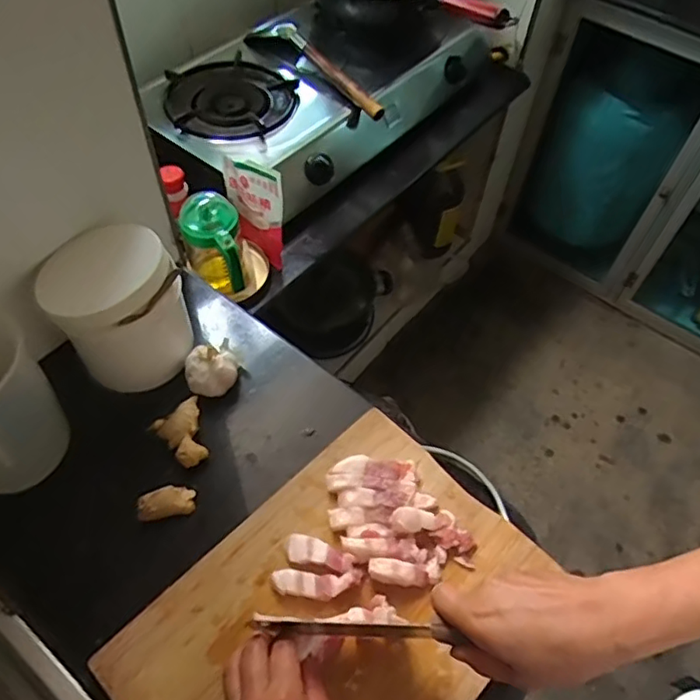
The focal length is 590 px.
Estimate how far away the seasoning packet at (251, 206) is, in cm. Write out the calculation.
Edge pixels: (266, 167), (275, 269)
True size ≈ 15.6 cm
Size in pixels = sqrt((275 - 266)^2 + (269 - 167)^2) = 102 px
Depth = focal length * true size / size in pixels = 590 * 15.6 / 102 = 90.2 cm
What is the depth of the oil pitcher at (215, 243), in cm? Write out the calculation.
Edge pixels: (211, 190), (221, 292)
True size ≈ 14.9 cm
Size in pixels = sqrt((221 - 211)^2 + (292 - 190)^2) = 102 px
Depth = focal length * true size / size in pixels = 590 * 14.9 / 102 = 86.2 cm
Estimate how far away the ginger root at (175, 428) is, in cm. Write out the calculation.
Edge pixels: (173, 411), (206, 459)
True size ≈ 5.9 cm
Size in pixels = sqrt((206 - 173)^2 + (459 - 411)^2) = 58 px
Depth = focal length * true size / size in pixels = 590 * 5.9 / 58 = 60.0 cm
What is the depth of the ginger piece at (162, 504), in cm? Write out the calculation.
Edge pixels: (136, 507), (196, 496)
True size ≈ 5.7 cm
Size in pixels = sqrt((196 - 136)^2 + (507 - 496)^2) = 61 px
Depth = focal length * true size / size in pixels = 590 * 5.7 / 61 = 55.1 cm
